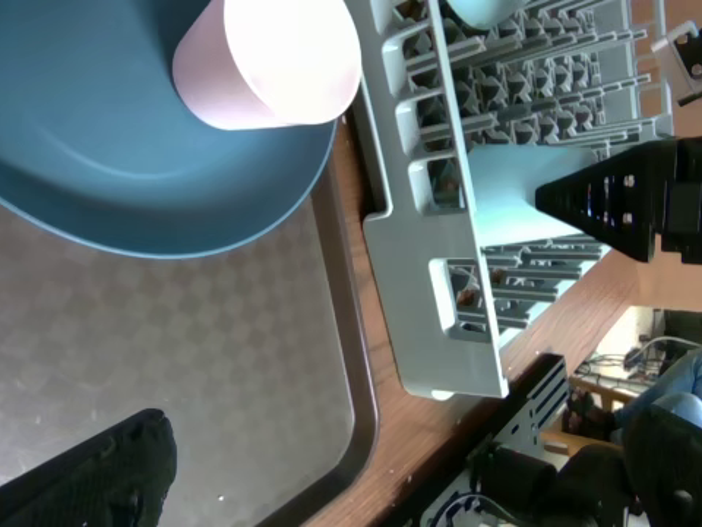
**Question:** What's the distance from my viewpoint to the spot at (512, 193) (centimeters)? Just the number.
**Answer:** 31.7

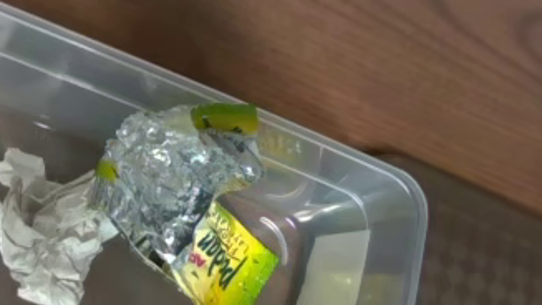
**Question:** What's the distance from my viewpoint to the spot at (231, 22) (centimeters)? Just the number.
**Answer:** 35.3

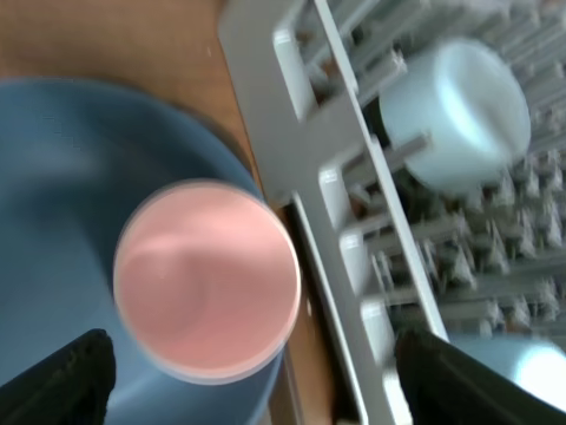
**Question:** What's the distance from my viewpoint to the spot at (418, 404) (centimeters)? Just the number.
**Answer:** 8.6

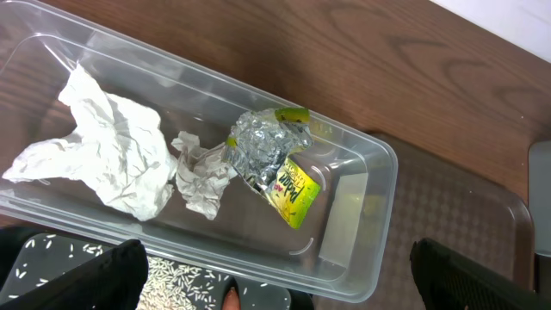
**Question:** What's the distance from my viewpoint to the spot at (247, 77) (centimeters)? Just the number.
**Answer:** 32.4

